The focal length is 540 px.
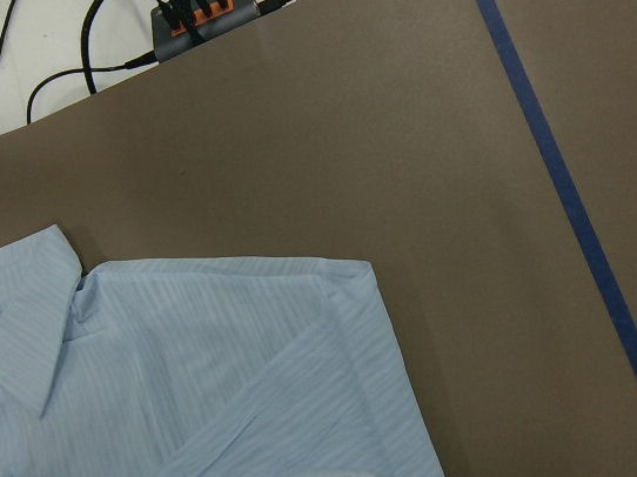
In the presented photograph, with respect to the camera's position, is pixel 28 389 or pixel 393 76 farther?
pixel 28 389

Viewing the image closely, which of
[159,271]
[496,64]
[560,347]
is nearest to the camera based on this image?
[560,347]

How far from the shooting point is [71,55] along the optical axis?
0.515 meters

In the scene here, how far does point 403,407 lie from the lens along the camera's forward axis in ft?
0.954

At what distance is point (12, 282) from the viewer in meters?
0.371

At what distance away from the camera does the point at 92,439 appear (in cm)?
34.5

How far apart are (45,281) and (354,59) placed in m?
0.246

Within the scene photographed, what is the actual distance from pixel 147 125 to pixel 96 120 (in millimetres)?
39

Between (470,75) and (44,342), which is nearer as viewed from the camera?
(470,75)

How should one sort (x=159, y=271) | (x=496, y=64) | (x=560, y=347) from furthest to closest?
(x=159, y=271) > (x=496, y=64) > (x=560, y=347)

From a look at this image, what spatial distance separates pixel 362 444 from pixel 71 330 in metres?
0.200

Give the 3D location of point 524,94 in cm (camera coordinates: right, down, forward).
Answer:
(12.0, -8.4, 31.3)

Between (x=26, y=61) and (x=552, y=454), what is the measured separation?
21.66 inches

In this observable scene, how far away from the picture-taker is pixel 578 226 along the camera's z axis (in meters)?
0.297

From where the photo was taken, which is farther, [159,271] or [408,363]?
[159,271]

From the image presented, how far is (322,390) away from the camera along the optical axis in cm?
31.3

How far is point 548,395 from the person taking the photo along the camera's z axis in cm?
28.8

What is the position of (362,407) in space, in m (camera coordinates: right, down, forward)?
(0.025, 0.094, 0.302)

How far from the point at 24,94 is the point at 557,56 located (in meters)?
0.470

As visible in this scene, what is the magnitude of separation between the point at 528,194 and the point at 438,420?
136 millimetres

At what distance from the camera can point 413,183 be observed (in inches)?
12.61

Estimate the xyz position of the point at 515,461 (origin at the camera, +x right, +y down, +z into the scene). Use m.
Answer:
(0.105, 0.119, 0.287)

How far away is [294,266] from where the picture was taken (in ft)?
1.078
